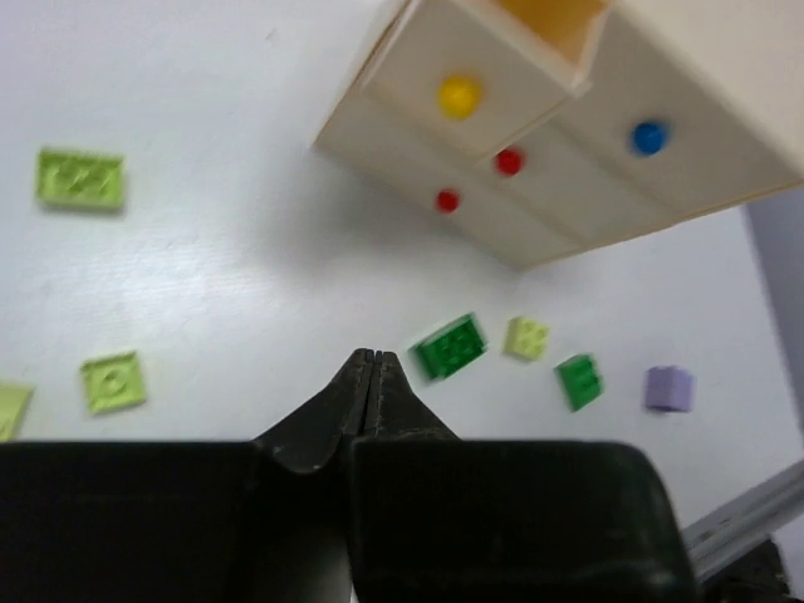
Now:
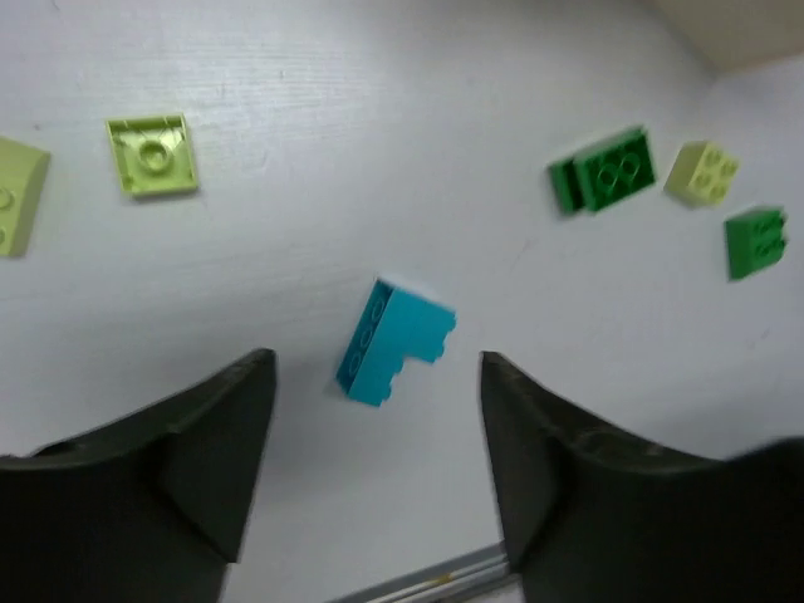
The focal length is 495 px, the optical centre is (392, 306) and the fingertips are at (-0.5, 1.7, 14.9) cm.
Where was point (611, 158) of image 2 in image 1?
[451, 339]
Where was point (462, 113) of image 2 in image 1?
[340, 320]
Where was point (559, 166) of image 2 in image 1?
[415, 348]
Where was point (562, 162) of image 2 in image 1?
[417, 345]
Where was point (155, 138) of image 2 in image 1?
[113, 369]
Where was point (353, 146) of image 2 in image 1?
[261, 353]
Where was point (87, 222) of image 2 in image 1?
[56, 437]
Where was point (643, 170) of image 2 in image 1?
[475, 344]
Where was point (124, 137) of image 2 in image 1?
[91, 371]
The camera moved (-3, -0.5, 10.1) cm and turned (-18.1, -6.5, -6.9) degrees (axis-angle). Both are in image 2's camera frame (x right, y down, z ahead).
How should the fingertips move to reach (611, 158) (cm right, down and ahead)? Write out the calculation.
Match in image 1: (451, 339)
Lens distortion: small
With the camera's turn undone = (451, 339) rotated by (18.1, 6.5, 6.9) degrees = (517, 190)
Parallax in x = 517 − 611 = -94 px
Pixels from centre = 517 − 392 = 125 px
Depth = (focal length × move right − pixels from centre × move ahead) ÷ parallax = (495 × (-3) − 125 × 10.1) ÷ (-94) = (-1485 − 1262.5) ÷ (-94) = -2747.5 ÷ (-94) = 29.2 cm
Right of the camera = (x − centre x) × depth ÷ focal length = (611 − 392) × 29.2 ÷ 495 = 12.9 cm
Down from the camera = (y − centre y) × depth ÷ focal length = (158 − 306) × 29.2 ÷ 495 = -8.7 cm
From the fingertips = (right, down, depth) − fingertips = (12.9, -8.7, 29.2) − (-0.5, 1.7, 14.9) = (13.4, -10.4, 14.3) cm
Would the fingertips close on that exact spot? no
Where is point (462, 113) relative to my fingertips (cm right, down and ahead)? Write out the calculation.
Match in image 1: (340, 320)
Lens distortion: small
With the camera's turn undone = (340, 320) rotated by (18.1, 6.5, 6.9) degrees = (404, 157)
Parallax in x = 404 − 462 = -58 px
Pixels from centre = 404 − 392 = 12 px
Depth = (focal length × move right − pixels from centre × move ahead) ÷ parallax = (495 × (-3) − 12 × 10.1) ÷ (-58) = (-1485 − 121.2) ÷ (-58) = -1606.2 ÷ (-58) = 27.7 cm
Right of the camera = (x − centre x) × depth ÷ focal length = (462 − 392) × 27.7 ÷ 495 = 3.9 cm
Down from the camera = (y − centre y) × depth ÷ focal length = (113 − 306) × 27.7 ÷ 495 = -10.8 cm
From the fingertips = (right, down, depth) − fingertips = (3.9, -10.8, 27.7) − (-0.5, 1.7, 14.9) = (4.4, -12.5, 12.8) cm
Would the fingertips close on that exact spot? no
